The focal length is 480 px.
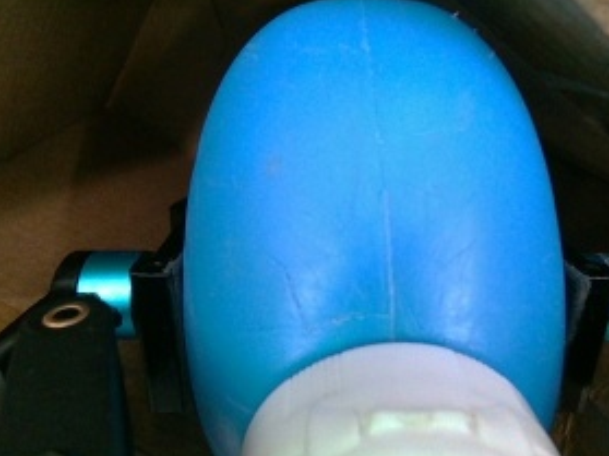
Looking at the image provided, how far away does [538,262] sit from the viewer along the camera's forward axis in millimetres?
75

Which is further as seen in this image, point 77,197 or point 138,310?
point 77,197

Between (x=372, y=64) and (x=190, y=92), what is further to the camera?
(x=190, y=92)

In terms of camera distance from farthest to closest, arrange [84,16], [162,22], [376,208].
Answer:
[162,22], [84,16], [376,208]

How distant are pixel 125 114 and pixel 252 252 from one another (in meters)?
0.162

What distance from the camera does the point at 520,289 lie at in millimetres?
73

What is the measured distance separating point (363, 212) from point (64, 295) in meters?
0.050

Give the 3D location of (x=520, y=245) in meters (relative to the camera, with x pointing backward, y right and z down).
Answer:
(-0.074, 0.034, 0.003)

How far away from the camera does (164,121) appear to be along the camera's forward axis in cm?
21.2

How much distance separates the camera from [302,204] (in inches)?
2.83

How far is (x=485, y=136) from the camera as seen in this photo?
0.246 feet

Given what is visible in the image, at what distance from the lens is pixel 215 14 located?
197 mm

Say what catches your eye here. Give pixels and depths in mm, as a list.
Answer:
- blue bottle (369, 210): 70 mm

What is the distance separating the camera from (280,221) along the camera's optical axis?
73 mm

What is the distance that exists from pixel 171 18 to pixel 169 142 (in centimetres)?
5.2

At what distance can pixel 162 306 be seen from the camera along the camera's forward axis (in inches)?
3.28

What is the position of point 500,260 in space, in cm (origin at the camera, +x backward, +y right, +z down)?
(-7.2, 3.0, 0.5)
